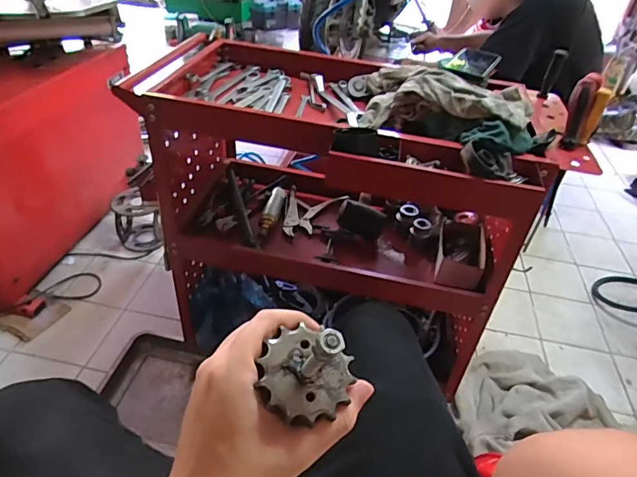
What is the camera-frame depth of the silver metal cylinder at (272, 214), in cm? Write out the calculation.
Opposite edges: (283, 189), (260, 237)
Physical span across the line of sight ~ 12.5 cm
Span in pixels = sqrt((283 - 260)**2 + (237 - 189)**2) = 53 px
Focal length ~ 450 px
Distance = focal length * physical span / span in pixels = 450 * 12.5 / 53 = 106.1 cm
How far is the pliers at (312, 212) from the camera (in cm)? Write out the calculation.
Opposite edges: (287, 198), (348, 198)
Physical span across the line of sight ~ 14.6 cm
Span in pixels = 348 - 287 = 61 px
Distance = focal length * physical span / span in pixels = 450 * 14.6 / 61 = 107.7 cm
